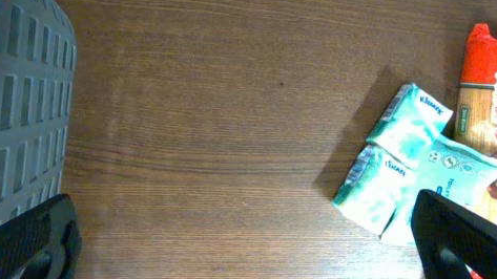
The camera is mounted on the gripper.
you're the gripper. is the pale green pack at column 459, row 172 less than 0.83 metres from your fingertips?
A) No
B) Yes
B) Yes
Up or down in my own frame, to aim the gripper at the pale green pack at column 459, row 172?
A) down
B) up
A) down
